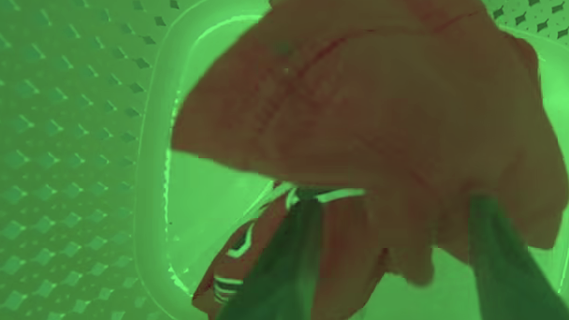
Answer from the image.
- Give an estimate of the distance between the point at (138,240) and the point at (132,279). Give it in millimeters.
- about 20 millimetres
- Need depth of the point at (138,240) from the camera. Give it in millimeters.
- about 260 millimetres
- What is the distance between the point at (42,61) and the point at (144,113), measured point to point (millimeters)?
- about 68 millimetres
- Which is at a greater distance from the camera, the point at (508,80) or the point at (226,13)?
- the point at (226,13)
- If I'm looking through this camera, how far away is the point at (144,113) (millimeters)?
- about 258 millimetres
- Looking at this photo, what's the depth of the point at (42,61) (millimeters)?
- about 193 millimetres
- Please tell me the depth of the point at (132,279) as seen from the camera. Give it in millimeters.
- about 249 millimetres
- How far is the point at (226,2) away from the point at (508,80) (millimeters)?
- about 176 millimetres
